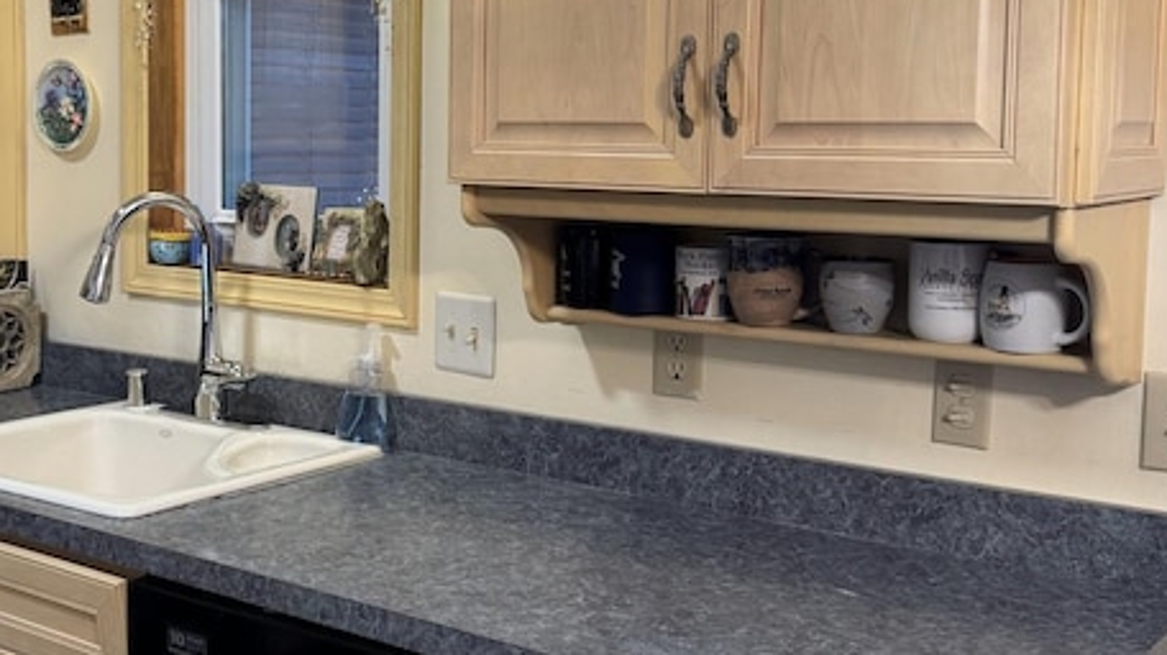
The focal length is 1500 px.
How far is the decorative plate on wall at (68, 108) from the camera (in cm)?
294.5
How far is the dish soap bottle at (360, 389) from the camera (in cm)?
239.5
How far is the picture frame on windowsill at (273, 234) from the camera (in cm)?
265.2
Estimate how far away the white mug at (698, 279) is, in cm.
193.4
